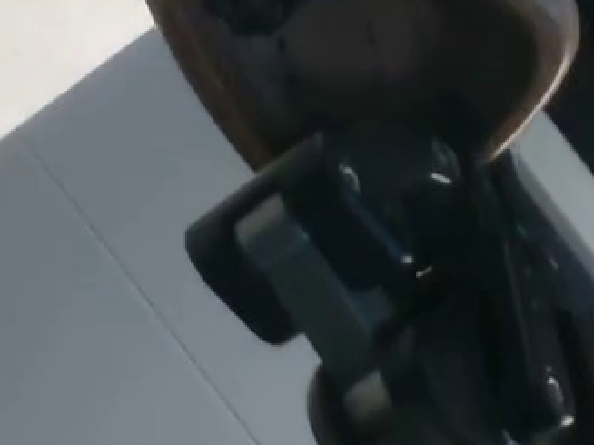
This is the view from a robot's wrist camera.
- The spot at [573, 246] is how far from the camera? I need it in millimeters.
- 1567 mm
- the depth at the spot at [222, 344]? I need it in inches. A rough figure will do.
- 52 in
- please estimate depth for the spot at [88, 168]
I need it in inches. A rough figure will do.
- 51 in
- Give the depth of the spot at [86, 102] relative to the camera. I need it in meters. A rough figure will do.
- 1.30 m
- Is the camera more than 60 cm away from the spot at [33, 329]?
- yes
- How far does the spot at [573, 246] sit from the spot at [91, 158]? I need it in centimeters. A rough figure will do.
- 69 cm
